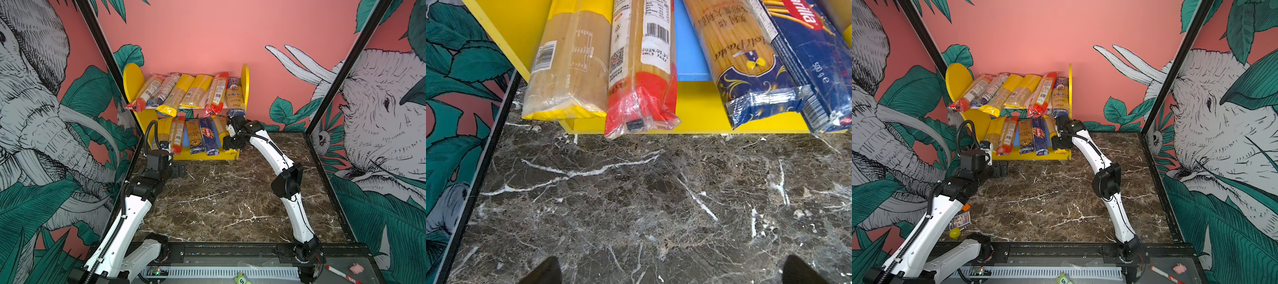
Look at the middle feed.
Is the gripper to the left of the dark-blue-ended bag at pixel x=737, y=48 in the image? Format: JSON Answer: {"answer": true}
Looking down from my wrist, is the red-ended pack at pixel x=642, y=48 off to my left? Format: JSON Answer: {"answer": true}
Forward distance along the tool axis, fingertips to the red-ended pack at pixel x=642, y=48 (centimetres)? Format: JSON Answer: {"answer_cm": 18.8}
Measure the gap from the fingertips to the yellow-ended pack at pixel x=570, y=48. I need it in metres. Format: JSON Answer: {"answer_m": 0.229}
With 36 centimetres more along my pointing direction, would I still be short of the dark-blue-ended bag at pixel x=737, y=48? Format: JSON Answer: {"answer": false}
